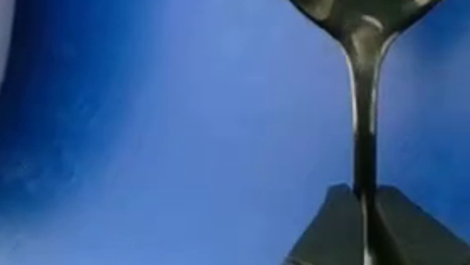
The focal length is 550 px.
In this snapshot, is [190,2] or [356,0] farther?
[190,2]

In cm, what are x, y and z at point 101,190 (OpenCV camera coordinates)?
(-4.0, 1.7, 17.4)

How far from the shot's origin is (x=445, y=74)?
4.67 inches

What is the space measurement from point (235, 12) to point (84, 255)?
0.091 meters

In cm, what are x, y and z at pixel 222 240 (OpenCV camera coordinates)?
(-0.3, 3.0, 15.4)

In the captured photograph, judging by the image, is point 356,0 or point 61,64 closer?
point 356,0

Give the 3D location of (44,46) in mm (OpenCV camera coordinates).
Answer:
(-58, -27, 180)

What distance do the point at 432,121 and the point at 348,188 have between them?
0.117 ft

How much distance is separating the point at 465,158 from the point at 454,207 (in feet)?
0.039

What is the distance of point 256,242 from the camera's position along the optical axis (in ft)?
0.486

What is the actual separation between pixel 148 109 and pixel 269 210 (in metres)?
0.046

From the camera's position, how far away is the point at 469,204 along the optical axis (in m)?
0.119

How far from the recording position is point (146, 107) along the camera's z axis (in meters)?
0.162

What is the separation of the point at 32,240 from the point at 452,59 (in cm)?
14.5

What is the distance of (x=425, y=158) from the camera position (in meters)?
0.123

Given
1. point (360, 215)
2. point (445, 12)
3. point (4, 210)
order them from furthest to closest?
point (4, 210) → point (445, 12) → point (360, 215)

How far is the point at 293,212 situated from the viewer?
0.465ft

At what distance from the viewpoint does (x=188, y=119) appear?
0.155m

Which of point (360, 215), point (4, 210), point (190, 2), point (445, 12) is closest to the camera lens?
point (360, 215)

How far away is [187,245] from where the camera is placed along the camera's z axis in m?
0.160

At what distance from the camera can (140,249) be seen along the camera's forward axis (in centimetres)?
16.8

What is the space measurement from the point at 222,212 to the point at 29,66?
0.265 feet
